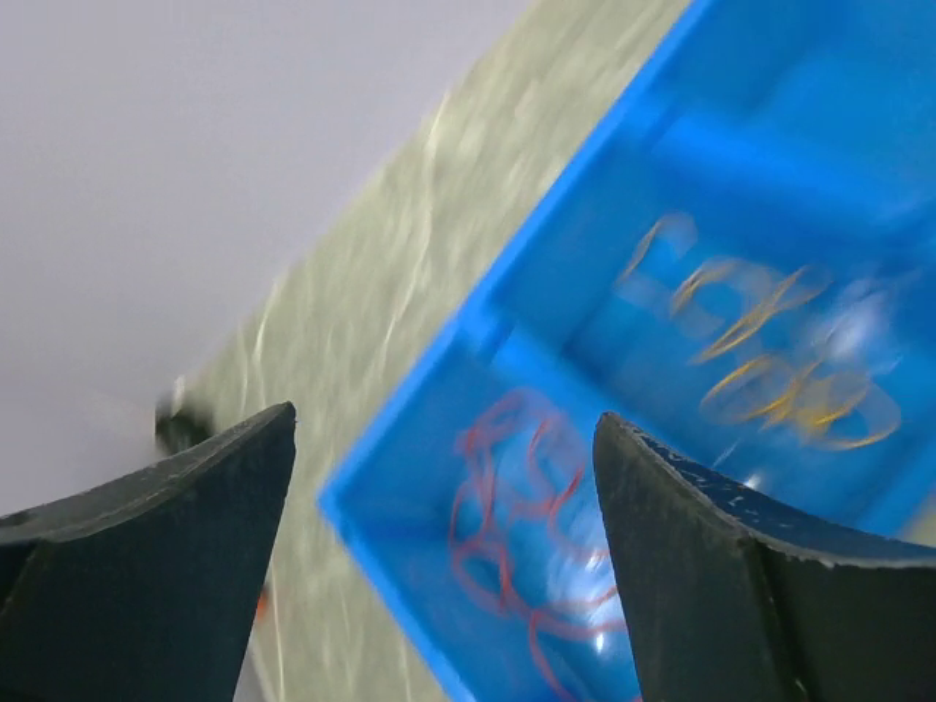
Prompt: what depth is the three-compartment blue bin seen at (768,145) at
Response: Looks like 11.1 in.

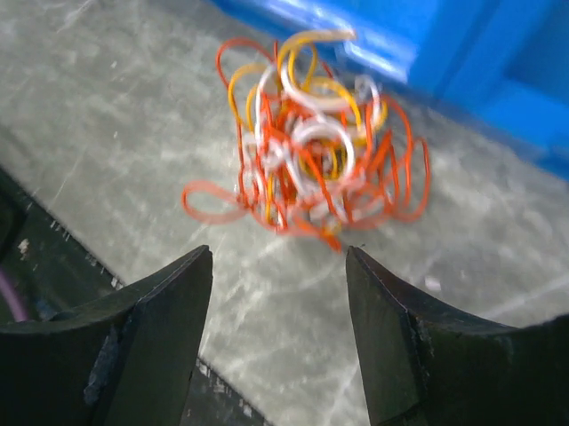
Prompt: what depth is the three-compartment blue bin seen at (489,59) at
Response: Looks like 4.1 in.

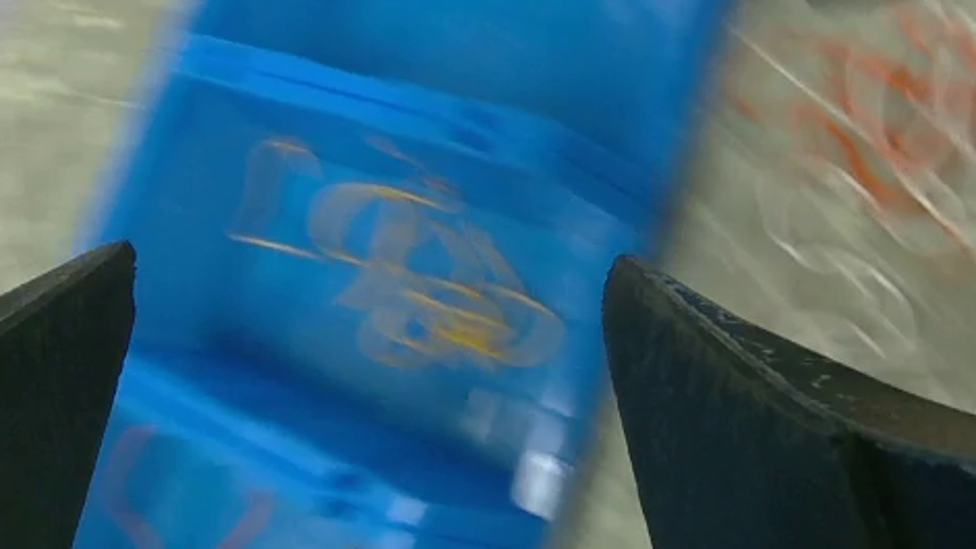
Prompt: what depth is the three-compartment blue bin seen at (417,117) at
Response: Looks like 13.5 in.

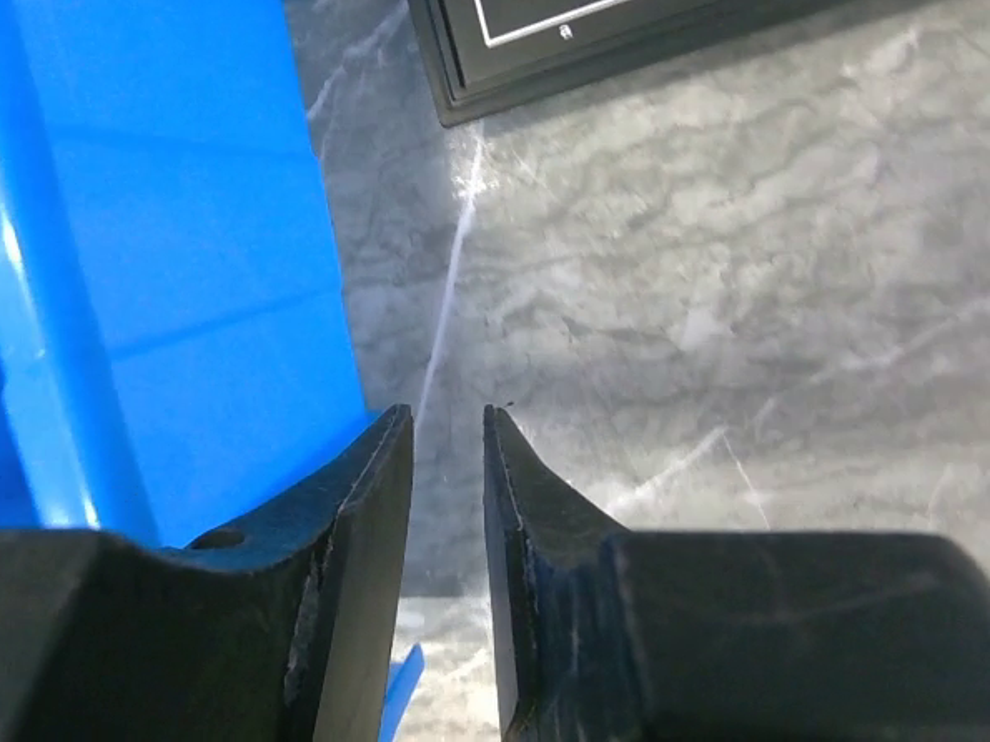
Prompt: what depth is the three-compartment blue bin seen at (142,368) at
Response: Looks like 4.2 in.

